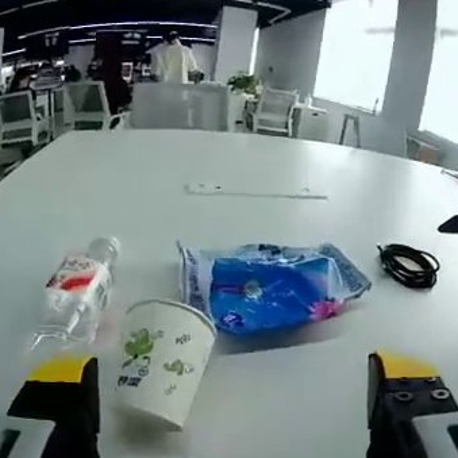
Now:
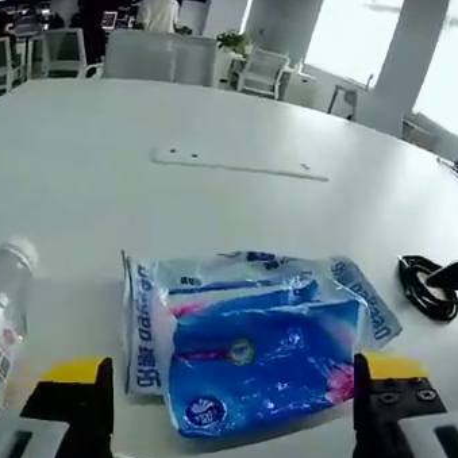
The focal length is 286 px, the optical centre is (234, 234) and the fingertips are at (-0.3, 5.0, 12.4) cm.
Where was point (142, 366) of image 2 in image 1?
[193, 303]
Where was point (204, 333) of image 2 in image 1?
[230, 274]
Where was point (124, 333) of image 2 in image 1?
[181, 286]
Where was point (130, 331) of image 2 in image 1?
[184, 285]
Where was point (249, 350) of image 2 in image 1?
[257, 288]
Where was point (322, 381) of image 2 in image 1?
[306, 308]
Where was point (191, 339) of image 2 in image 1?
[223, 276]
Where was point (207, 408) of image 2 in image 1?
[232, 319]
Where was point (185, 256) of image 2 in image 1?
[217, 248]
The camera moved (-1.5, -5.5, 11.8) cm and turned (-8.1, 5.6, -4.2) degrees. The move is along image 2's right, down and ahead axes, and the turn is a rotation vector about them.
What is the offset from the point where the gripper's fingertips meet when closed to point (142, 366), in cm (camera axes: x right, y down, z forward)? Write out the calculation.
Same point in image 1: (193, 303)
Lens distortion: too large to triangulate
Depth by eye ≈ 15.2 cm
Right of the camera ≈ -5.5 cm
Down from the camera ≈ 8.0 cm
Offset = (right, down, depth) - fingertips = (-5.5, 8.0, 15.2) - (-0.3, 5.0, 12.4) = (-5.2, 3.0, 2.8) cm
Is that point where the fingertips would close? no
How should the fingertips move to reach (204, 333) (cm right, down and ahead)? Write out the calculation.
Same point in image 1: (230, 274)
Lens distortion: small
Corrected for the turn = (230, 274) rotated by (8.1, -5.6, 4.2) degrees = (201, 232)
Disparity in y = 232 - 333 = -101 px
Pixels from centre = 232 - 234 = -2 px
Depth = (focal length * move down - pixels from centre * move ahead) / disparity = (286 * (-5.5) - (-2) * 11.8) / (-101) = (-1573 - (-23.6)) / (-101) = -1549.4 / (-101) = 15.3 cm
Right of the camera ≈ -1.7 cm
Down from the camera ≈ 5.5 cm
Offset = (right, down, depth) - fingertips = (-1.7, 5.5, 15.3) - (-0.3, 5.0, 12.4) = (-1.4, 0.5, 2.9) cm
Is that point where the fingertips would close? no
